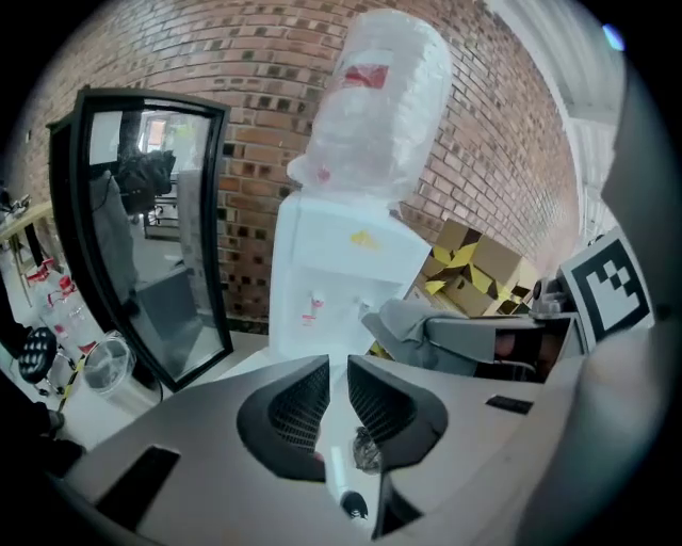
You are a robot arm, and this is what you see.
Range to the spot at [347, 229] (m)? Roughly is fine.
0.24 meters.

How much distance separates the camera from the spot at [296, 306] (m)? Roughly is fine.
About 0.33 meters.

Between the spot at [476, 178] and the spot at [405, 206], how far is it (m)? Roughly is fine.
Roughly 0.43 meters.

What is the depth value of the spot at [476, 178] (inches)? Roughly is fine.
Estimated at 22 inches.

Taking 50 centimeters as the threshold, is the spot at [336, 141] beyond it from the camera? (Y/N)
N

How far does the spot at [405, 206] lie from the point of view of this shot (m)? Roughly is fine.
0.61 meters.

